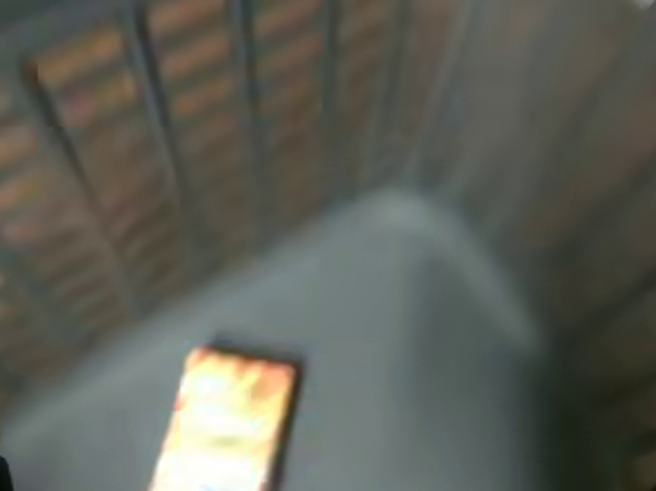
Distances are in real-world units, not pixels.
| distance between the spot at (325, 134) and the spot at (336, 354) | 12.0 cm |
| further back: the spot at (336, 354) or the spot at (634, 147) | the spot at (336, 354) |
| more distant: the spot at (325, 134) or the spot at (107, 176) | the spot at (325, 134) |
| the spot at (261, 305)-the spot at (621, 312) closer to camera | the spot at (621, 312) |
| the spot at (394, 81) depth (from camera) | 32.7 cm |
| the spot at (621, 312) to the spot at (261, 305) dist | 18.2 cm |
